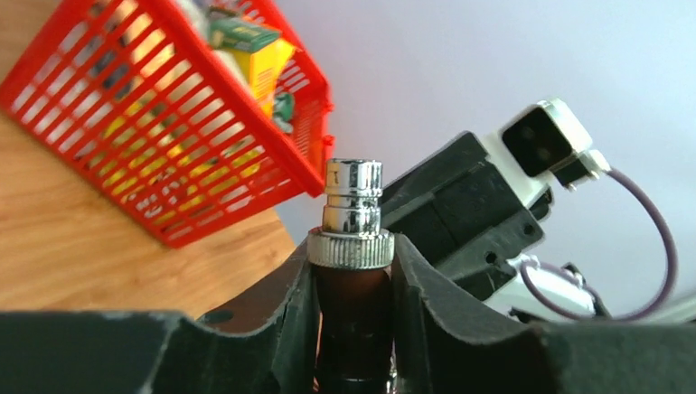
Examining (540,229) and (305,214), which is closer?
(540,229)

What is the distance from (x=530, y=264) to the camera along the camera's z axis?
43.1cm

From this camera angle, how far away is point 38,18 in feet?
1.780

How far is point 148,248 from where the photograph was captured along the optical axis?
0.500 m

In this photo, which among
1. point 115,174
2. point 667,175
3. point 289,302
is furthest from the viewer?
point 667,175

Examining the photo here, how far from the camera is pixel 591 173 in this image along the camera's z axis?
0.241 meters

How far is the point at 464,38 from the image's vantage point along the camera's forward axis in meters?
0.787

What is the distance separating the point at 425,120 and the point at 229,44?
1.482 feet

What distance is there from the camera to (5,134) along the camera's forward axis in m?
0.416

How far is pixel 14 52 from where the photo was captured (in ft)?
1.569

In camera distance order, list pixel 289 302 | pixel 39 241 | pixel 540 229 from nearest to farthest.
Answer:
1. pixel 289 302
2. pixel 540 229
3. pixel 39 241

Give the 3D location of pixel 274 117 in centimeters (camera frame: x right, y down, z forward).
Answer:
(-12.5, -13.5, 67.1)

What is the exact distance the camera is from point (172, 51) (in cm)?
38.6

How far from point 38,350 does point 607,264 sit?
933 millimetres

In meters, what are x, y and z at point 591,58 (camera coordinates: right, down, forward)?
(0.474, -0.270, 0.736)

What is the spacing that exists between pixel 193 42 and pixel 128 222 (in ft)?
0.857

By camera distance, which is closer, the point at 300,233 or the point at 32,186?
the point at 32,186

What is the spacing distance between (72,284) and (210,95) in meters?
0.232

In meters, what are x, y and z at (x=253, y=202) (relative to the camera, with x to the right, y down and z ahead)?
(-0.112, 0.007, 0.470)

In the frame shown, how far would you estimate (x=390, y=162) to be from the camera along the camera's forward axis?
0.852 meters

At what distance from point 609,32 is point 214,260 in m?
0.825

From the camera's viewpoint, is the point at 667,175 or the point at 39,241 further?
the point at 667,175

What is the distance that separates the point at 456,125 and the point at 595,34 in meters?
0.308
